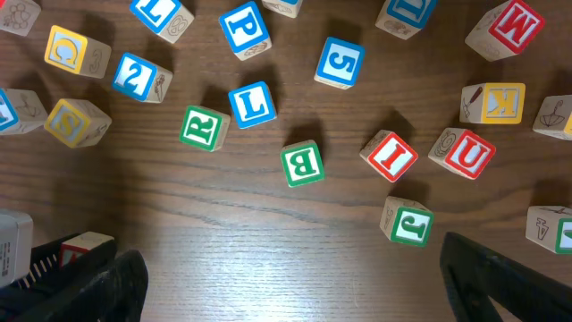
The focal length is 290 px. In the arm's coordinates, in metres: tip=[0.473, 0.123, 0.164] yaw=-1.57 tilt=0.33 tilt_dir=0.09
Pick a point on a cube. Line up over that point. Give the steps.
Cube: pixel (80, 55)
Spot straight below the gripper: (289, 186)
Gap right in the image: about -0.163 m
Gap up in the image: about 0.103 m
Image right, in the arm's axes = (cos(yaw), sin(yaw)) = (cos(-1.57), sin(-1.57)) = (0.001, -1.000)
Image up, in the arm's axes = (-sin(yaw), cos(yaw)) = (1.000, 0.001)
Move = gap right * image right + gap up * image up = -0.163 * (0.001, -1.000) + 0.103 * (1.000, 0.001) = (0.103, 0.163) m
New position = tip + move = (0.473, 0.123) + (0.103, 0.163) = (0.576, 0.286) m
Distance to move = sqrt(0.103^2 + 0.163^2) = 0.193 m
Lined up already (within 0.02 m)? 0.193 >= 0.02, so no
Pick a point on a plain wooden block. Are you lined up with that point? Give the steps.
Plain wooden block: pixel (549, 218)
Spot straight below the gripper: (289, 186)
Gap right in the image: about 0.213 m
Gap up in the image: about -0.027 m
Image right, in the arm's axes = (cos(yaw), sin(yaw)) = (cos(-1.57), sin(-1.57)) = (0.001, -1.000)
Image up, in the arm's axes = (-sin(yaw), cos(yaw)) = (1.000, 0.001)
Move = gap right * image right + gap up * image up = 0.213 * (0.001, -1.000) + (-0.027) * (1.000, 0.001) = (-0.027, -0.213) m
New position = tip + move = (0.473, 0.123) + (-0.027, -0.213) = (0.446, -0.090) m
Distance to move = sqrt((-0.027)^2 + (-0.213)^2) = 0.215 m
Lined up (within 0.02 m)? 0.215 >= 0.02, so no
